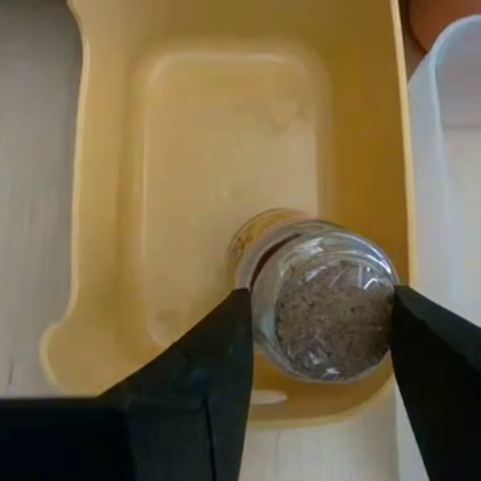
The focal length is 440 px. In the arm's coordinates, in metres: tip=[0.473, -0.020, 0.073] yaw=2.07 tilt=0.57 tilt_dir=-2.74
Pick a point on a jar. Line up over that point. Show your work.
Jar: pixel (318, 274)
Spot straight below the gripper: (315, 315)
Gap right in the picture ≈ -0.001 m
Gap up in the picture ≈ 0.009 m
Picture right, in the arm's axes = (cos(yaw), sin(yaw)) = (cos(2.07), sin(2.07)) = (-0.479, 0.878)
Picture up, in the arm's axes = (-sin(yaw), cos(yaw)) = (-0.878, -0.479)
Move = gap right × picture right + gap up × picture up = -0.001 × (-0.479, 0.878) + 0.009 × (-0.878, -0.479) = (-0.007, -0.005) m
New position = tip + move = (0.473, -0.020) + (-0.007, -0.005) = (0.466, -0.025) m
Distance to move = √((-0.007)² + (-0.005)²) = 0.009 m
Lined up before the move (within 0.02 m)? 0.009 < 0.02, so yes
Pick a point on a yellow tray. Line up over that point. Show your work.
Yellow tray: pixel (243, 107)
Spot straight below the gripper: (315, 315)
Gap right in the picture ≈ -0.020 m
Gap up in the picture ≈ 0.092 m
Picture right, in the arm's axes = (cos(yaw), sin(yaw)) = (cos(2.07), sin(2.07)) = (-0.479, 0.878)
Picture up, in the arm's axes = (-sin(yaw), cos(yaw)) = (-0.878, -0.479)
Move = gap right × picture right + gap up × picture up = -0.020 × (-0.479, 0.878) + 0.092 × (-0.878, -0.479) = (-0.071, -0.062) m
New position = tip + move = (0.473, -0.020) + (-0.071, -0.062) = (0.402, -0.082) m
Distance to move = √((-0.071)² + (-0.062)²) = 0.094 m
Lined up before the move (within 0.02 m)? 0.094 ≥ 0.02, so no
